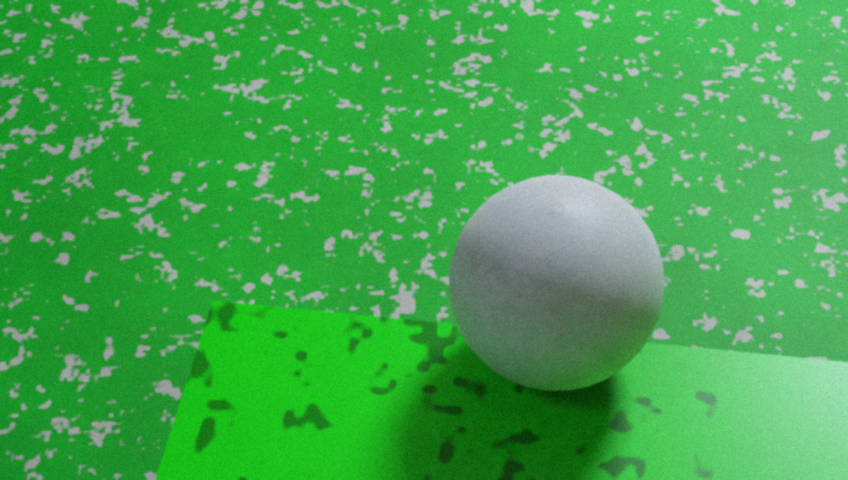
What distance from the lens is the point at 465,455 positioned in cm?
34.8

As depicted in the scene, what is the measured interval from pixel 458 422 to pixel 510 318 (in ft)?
0.116

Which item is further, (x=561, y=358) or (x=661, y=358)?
(x=661, y=358)

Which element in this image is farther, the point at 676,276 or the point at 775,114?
the point at 775,114

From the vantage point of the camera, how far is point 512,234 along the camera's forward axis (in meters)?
0.332

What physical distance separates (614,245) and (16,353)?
0.142 m

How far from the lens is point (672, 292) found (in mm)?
379

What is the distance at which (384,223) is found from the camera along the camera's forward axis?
39.7 centimetres

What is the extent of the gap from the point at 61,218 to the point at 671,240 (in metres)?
0.152

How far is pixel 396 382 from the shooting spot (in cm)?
36.2

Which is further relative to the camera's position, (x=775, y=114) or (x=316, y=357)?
(x=775, y=114)

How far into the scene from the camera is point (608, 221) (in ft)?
1.093

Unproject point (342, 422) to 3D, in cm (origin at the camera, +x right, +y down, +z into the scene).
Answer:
(-1.8, 4.0, 35.5)

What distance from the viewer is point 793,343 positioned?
0.367 metres

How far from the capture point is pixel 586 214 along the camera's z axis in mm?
332

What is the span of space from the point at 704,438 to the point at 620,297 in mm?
42

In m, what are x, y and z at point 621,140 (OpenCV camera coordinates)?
(0.051, -0.026, 0.415)
